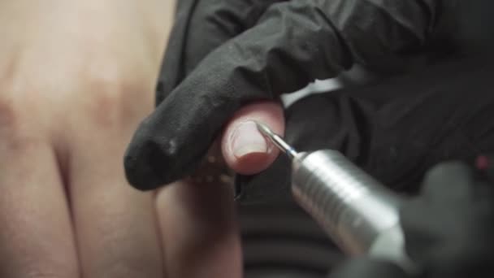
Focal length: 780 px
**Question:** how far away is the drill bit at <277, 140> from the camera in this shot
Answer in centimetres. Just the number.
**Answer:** 21.9

